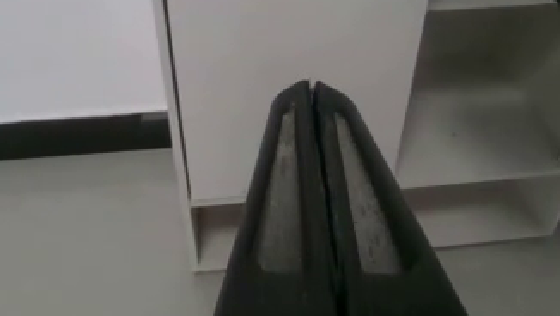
Is the point at (59, 306) less than 400 mm away from where the picture was taken? nope
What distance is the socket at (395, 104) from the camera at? This image doesn't seem to have a socket in it.
Along the viewing direction, how far away is the point at (30, 261)? I'd say 717 mm.
